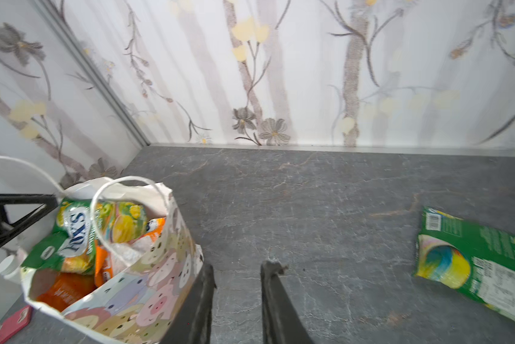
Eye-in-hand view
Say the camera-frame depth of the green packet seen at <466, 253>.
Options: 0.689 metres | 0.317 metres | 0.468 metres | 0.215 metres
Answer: 0.317 metres
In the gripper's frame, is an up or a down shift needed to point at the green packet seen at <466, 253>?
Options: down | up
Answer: down
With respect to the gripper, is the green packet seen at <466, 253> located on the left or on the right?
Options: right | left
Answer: right
